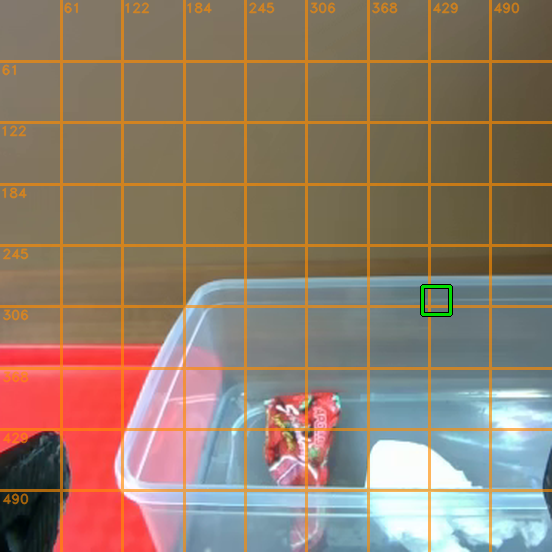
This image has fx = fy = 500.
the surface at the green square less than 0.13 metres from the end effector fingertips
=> No
